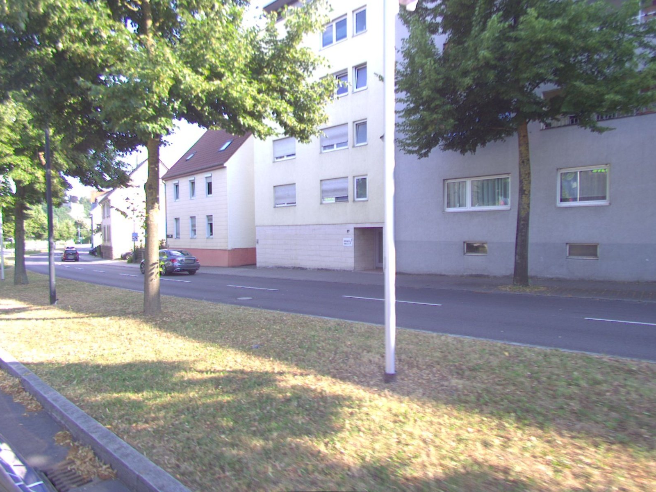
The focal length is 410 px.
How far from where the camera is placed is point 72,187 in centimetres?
1534

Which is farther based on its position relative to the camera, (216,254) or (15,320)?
(216,254)

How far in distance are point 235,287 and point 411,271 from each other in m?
7.75

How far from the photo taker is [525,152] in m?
13.0

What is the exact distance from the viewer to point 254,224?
29.1 meters

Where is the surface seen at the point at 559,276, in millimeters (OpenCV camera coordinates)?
(8189, 1070, 14556)

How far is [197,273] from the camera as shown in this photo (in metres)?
22.8

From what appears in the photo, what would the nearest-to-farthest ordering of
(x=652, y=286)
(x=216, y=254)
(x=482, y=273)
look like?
1. (x=652, y=286)
2. (x=482, y=273)
3. (x=216, y=254)

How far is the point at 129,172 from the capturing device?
56.0ft

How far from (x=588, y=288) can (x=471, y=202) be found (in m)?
5.45

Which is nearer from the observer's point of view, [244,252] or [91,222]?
[244,252]

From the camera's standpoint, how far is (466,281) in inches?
606

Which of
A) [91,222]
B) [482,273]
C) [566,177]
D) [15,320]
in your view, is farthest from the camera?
[91,222]

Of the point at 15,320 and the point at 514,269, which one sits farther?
the point at 514,269

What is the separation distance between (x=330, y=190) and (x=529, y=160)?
1054 centimetres

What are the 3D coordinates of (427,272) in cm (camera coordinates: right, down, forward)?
(430, 113, 1782)

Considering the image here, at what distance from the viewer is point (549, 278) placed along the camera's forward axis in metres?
14.8

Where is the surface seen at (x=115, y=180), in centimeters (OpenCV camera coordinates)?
(-880, -264, 1682)

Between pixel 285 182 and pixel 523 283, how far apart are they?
14.5 m

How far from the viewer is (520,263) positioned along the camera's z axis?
15.4 m

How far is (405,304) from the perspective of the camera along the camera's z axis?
33.7 ft

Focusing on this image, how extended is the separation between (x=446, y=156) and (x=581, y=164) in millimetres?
4923

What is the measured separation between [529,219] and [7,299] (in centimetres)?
1602
